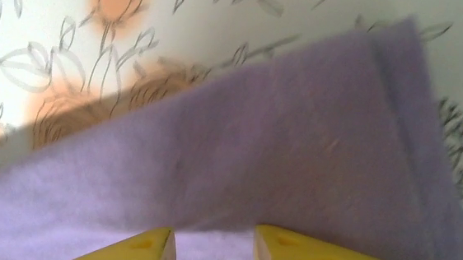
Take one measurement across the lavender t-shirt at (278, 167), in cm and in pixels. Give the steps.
Physical size ≈ 14.5 cm
Edges: (11, 167), (450, 167)
Apparent size = 450 - 11 = 439 px
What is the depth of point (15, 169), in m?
0.125
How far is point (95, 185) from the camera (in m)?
0.110
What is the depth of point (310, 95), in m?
0.083
